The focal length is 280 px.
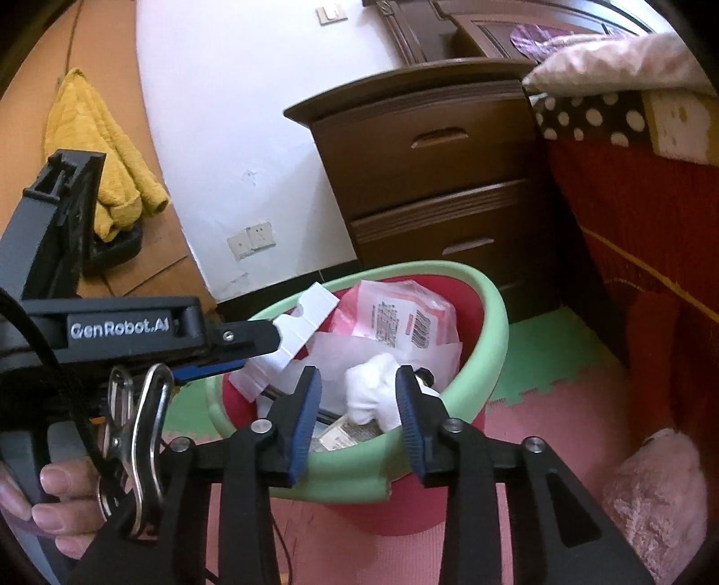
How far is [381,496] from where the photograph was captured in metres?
0.109

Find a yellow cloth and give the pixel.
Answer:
[99, 149]

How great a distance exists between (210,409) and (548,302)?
0.619m

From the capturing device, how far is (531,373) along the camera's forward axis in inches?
15.74

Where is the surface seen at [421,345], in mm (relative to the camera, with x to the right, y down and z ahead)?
(58, 41, 254)

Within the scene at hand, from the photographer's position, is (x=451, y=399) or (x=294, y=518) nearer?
(x=451, y=399)

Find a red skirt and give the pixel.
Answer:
(629, 216)

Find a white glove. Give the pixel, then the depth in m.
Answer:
(375, 392), 0.170 m

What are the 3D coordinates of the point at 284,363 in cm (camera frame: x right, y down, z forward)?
(-5.3, 4.4, 18.8)

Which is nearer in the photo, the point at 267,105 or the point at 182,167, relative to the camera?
the point at 267,105

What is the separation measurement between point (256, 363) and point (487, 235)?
43.7cm

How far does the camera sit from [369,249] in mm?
484

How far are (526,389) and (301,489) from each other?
1.313 ft

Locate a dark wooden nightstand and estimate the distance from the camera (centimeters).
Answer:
(432, 180), 42.1 centimeters

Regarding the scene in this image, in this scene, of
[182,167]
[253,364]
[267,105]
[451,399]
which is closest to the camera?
[451,399]

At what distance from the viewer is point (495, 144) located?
37.9 cm

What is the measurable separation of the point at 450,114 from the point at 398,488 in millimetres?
498

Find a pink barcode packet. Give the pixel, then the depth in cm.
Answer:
(405,315), 25.8 cm

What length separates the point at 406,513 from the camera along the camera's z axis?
180 millimetres

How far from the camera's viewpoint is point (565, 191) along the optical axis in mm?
351

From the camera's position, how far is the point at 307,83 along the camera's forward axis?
0.644 meters

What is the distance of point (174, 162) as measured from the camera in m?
0.771
